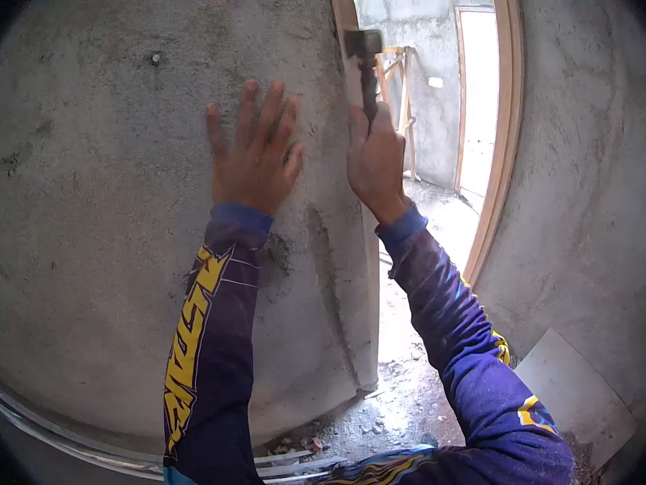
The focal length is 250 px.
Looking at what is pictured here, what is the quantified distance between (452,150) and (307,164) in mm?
2394

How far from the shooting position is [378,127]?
26.0 centimetres

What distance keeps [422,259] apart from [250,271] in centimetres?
21.2

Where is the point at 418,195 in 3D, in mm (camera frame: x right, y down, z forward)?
(1066, -518, 2592)

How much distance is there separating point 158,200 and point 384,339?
146.5 cm

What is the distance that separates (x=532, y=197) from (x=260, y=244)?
113.1 cm

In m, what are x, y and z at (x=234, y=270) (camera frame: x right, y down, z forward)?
(-0.107, 0.033, 0.285)

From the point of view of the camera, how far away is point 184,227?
0.302 meters

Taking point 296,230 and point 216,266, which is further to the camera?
point 296,230

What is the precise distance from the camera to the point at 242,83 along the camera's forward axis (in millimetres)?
245

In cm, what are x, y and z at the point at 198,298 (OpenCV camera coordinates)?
(-14.8, 6.7, 26.2)

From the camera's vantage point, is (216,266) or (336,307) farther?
(336,307)

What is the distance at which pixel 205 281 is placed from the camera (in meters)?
0.272

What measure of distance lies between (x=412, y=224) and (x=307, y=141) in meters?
0.185

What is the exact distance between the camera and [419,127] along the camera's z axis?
2.322 m

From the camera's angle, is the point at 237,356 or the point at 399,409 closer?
the point at 237,356

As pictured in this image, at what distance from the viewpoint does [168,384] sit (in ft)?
0.689

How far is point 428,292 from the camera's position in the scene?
0.283 m

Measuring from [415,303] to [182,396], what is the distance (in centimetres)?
30.8

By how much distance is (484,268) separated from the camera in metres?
1.195

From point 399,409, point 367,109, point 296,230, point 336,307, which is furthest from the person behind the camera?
point 399,409

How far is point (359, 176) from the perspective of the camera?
281 mm

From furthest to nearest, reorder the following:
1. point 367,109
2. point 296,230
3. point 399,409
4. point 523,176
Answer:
point 399,409 → point 523,176 → point 296,230 → point 367,109
